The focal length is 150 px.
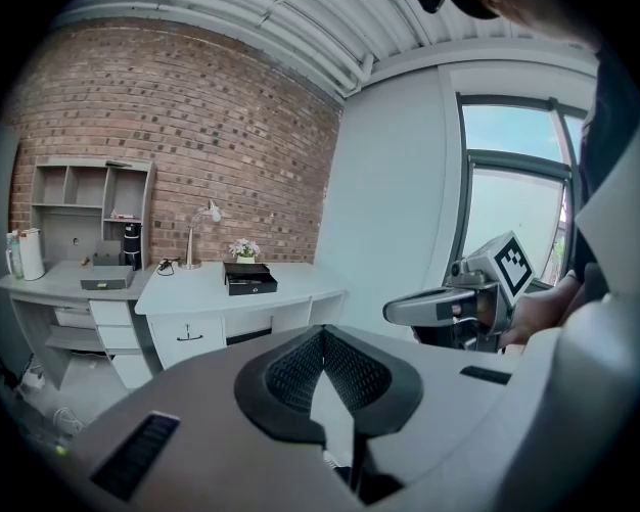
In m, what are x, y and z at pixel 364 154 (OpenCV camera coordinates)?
(0.391, -0.891, 1.184)

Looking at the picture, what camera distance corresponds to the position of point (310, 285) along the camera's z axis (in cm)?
100.0

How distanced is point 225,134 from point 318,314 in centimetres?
158.8

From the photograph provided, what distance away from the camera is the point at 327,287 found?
102.9cm

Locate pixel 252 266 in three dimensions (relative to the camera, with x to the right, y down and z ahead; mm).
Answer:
(-405, 62, 878)

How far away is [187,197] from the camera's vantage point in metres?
0.771

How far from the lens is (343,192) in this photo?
53.75 inches

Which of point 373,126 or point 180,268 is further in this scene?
point 373,126

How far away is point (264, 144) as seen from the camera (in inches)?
38.88

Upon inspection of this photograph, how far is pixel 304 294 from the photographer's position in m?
0.845

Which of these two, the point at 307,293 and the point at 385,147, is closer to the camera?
the point at 307,293

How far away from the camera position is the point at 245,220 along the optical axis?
1074mm

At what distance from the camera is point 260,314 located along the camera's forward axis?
1262 mm

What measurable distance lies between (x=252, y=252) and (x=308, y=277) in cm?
44.7

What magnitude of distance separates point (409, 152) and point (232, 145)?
126.0 centimetres

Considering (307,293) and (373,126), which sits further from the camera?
(373,126)

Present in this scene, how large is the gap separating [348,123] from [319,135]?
1.248 feet

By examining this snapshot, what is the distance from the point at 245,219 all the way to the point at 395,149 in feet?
4.138

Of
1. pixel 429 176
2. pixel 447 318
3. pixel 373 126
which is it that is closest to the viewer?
pixel 447 318

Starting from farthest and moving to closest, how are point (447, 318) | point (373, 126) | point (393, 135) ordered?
point (373, 126)
point (393, 135)
point (447, 318)

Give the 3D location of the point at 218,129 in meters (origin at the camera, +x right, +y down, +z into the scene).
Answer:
(-0.687, -0.851, 0.745)

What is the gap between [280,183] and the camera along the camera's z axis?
117.4cm

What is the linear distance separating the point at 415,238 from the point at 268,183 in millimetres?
1140
